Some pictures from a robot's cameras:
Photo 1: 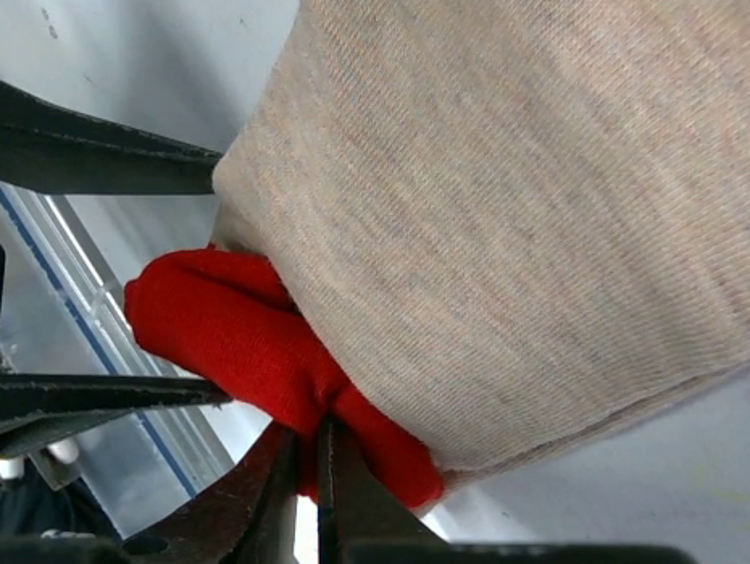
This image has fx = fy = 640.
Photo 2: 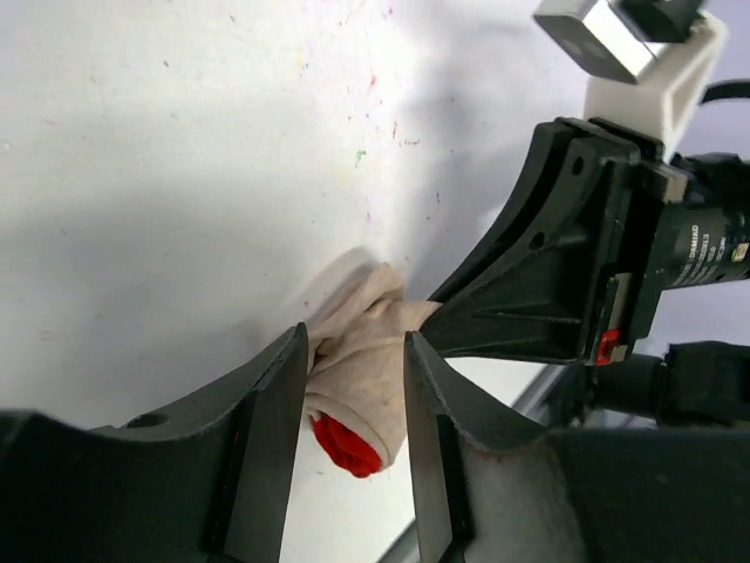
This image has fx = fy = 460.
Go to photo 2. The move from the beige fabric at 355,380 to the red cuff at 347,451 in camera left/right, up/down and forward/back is 0.1 inches left, 1.1 inches down and 0.1 inches back.
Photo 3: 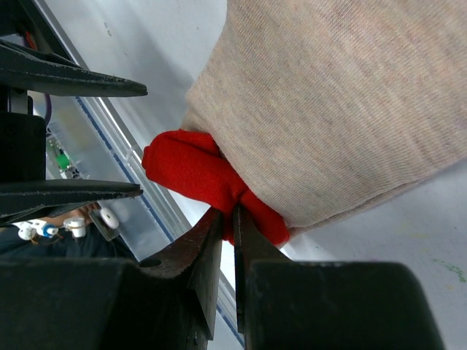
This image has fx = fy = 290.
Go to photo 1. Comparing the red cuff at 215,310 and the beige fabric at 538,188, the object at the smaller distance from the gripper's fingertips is the red cuff.
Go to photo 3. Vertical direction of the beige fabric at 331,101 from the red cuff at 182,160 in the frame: up
